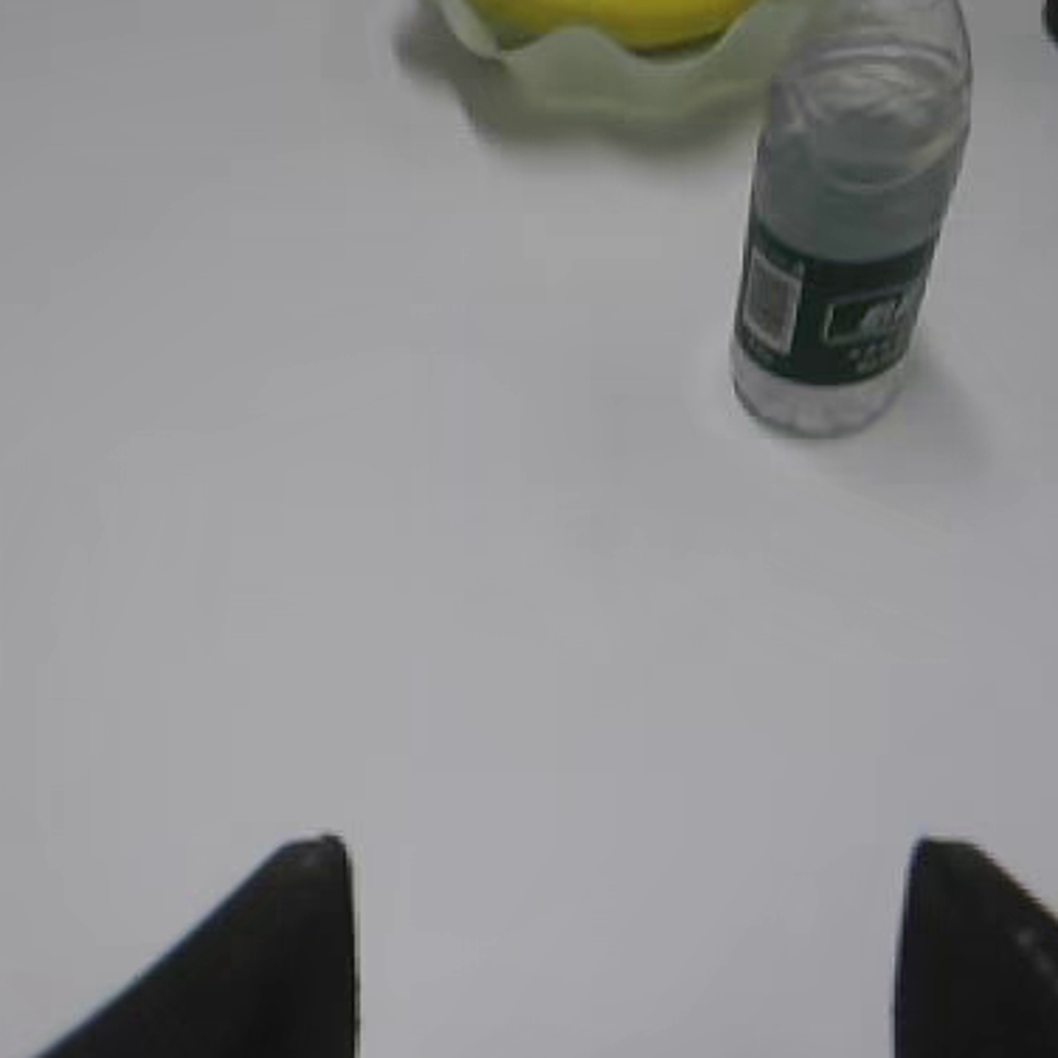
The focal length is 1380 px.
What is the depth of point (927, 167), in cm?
38.3
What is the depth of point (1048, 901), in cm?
36.6
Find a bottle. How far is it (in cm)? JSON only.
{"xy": [862, 139], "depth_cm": 37.4}
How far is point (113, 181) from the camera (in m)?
0.540
